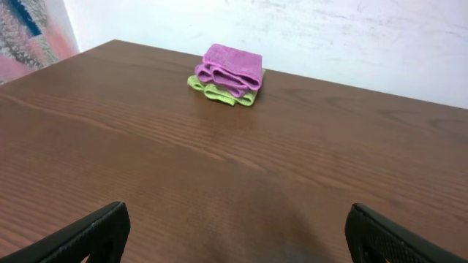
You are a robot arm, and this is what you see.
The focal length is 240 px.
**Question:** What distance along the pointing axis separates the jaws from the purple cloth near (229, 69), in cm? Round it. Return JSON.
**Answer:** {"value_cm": 37}

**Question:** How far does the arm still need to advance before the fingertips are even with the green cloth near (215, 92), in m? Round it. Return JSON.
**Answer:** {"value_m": 0.36}

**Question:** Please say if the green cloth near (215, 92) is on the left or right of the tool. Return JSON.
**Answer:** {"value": "left"}

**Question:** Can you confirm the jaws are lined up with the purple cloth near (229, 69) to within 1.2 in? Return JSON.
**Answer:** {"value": true}

